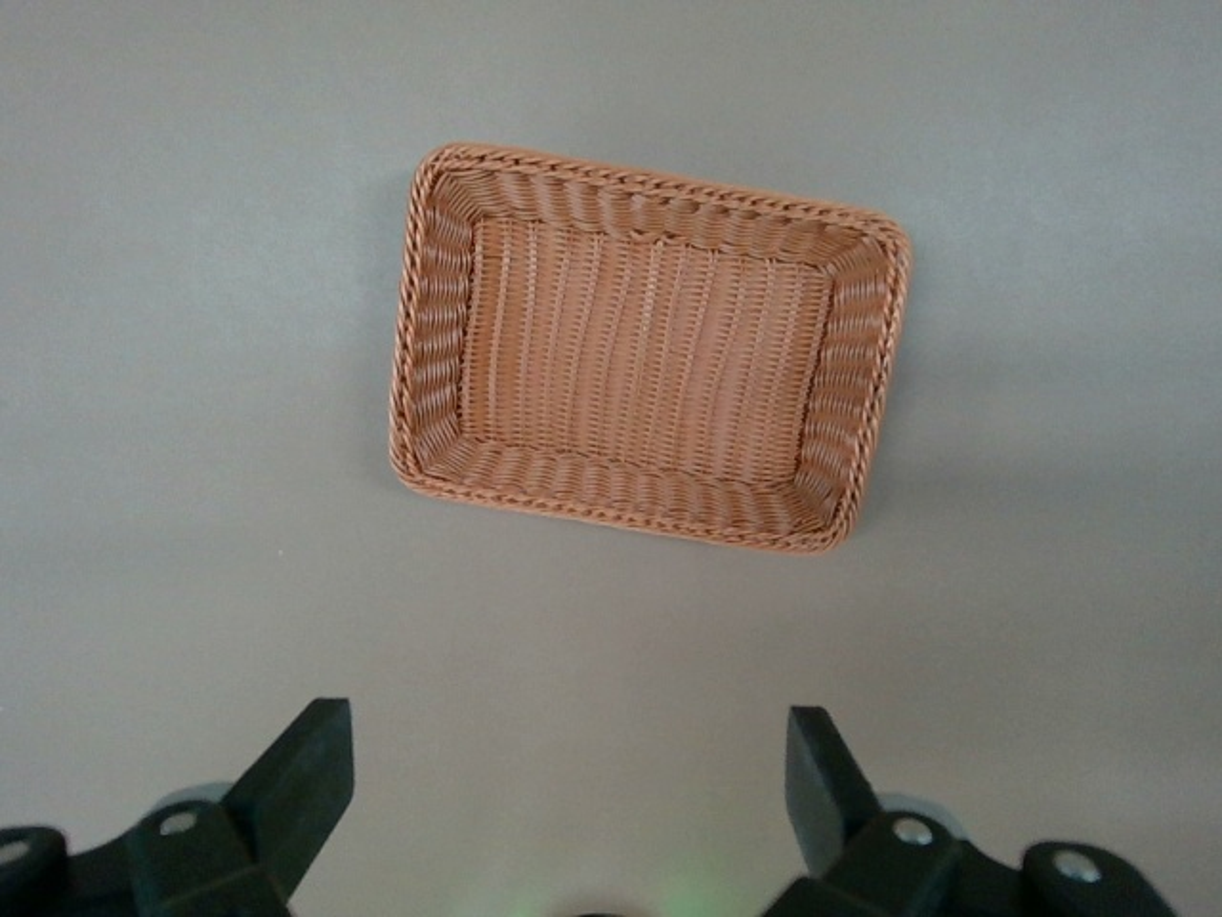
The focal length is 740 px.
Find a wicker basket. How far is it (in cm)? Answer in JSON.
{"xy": [638, 348], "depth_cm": 57.5}
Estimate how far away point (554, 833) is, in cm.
66.8
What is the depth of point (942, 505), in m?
0.602
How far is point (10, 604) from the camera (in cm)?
62.9
